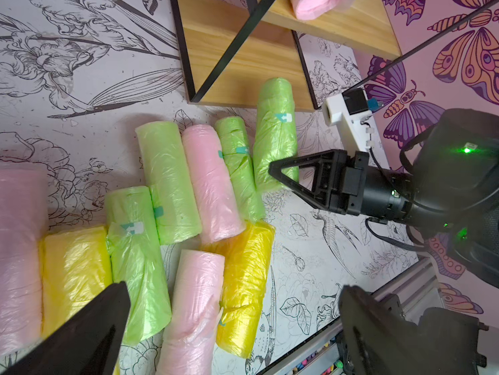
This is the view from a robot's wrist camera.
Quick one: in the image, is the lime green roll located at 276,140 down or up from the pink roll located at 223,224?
Up
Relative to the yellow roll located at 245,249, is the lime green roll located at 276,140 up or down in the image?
Up
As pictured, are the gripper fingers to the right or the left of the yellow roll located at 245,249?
Left
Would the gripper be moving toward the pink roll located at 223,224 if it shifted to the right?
No
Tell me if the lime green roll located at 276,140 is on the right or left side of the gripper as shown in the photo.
Right
